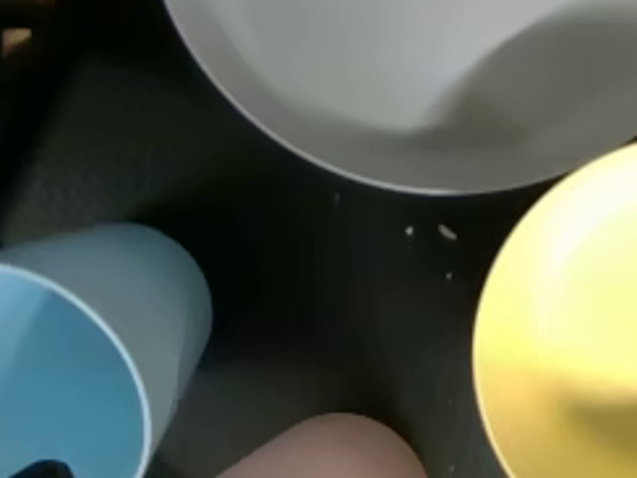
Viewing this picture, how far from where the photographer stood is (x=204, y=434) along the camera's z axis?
303 millimetres

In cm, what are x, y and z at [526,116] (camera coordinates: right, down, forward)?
(6.4, -3.8, 25.4)

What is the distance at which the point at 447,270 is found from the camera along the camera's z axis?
0.270 meters

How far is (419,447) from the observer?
0.924 ft

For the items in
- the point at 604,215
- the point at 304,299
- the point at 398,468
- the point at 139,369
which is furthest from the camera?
the point at 304,299

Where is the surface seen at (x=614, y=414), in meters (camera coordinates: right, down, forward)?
(0.092, 0.054, 0.257)

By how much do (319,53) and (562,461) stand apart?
14.4 centimetres

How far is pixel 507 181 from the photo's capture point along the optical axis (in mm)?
247

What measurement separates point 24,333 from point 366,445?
109 mm

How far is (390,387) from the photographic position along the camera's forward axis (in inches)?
11.08

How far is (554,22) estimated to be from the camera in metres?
0.247

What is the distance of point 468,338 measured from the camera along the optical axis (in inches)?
10.68

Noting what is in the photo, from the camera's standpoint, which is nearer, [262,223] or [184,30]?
[184,30]

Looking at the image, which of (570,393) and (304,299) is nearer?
(570,393)

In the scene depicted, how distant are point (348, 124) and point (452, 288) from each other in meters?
0.062

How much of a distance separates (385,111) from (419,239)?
4.2 cm

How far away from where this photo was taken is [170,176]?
0.958 ft

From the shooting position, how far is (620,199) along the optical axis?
232 mm

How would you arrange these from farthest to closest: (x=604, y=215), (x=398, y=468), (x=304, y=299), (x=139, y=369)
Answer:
(x=304, y=299)
(x=398, y=468)
(x=604, y=215)
(x=139, y=369)

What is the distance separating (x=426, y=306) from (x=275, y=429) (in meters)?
0.069

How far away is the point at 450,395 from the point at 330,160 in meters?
0.086

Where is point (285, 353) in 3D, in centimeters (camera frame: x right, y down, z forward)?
(-1.0, 3.8, 29.0)
